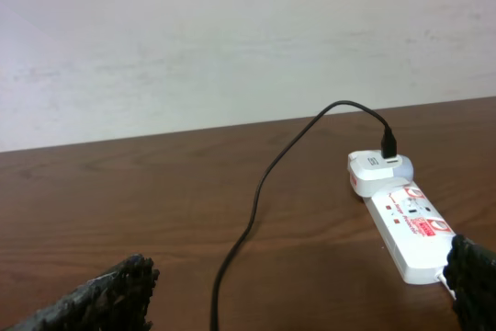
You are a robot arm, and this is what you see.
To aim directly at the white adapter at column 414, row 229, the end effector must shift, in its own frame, down.
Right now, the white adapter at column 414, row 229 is 23.1 cm from the gripper tips.
